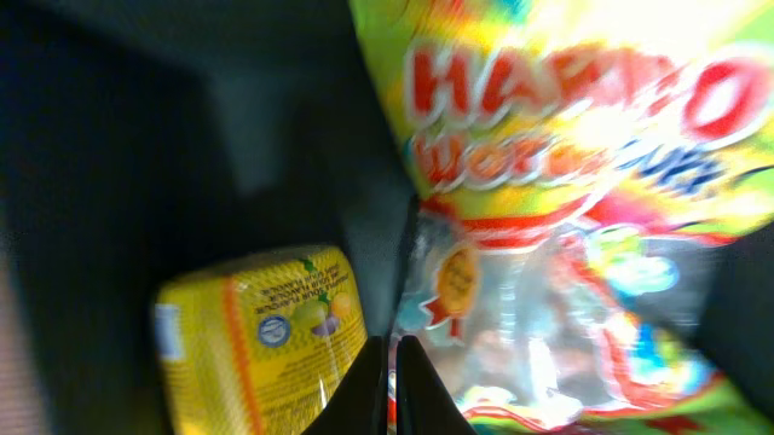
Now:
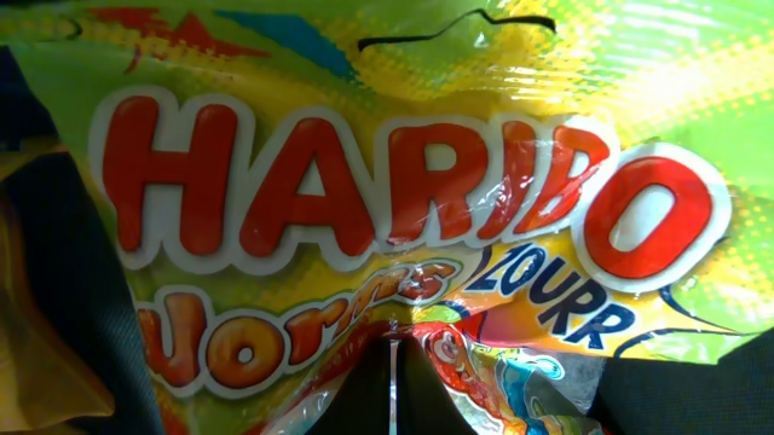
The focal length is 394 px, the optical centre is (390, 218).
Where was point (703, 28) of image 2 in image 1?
out of view
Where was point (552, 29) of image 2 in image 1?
out of view
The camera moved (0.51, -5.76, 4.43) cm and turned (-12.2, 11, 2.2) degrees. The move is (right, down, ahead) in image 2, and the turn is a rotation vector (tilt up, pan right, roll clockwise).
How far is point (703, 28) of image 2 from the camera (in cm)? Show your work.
Same point in image 1: out of view, so can't triangulate
Depth ≈ 5.3 cm
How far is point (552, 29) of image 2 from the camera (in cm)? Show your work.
Same point in image 1: out of view, so can't triangulate
Depth ≈ 5.4 cm
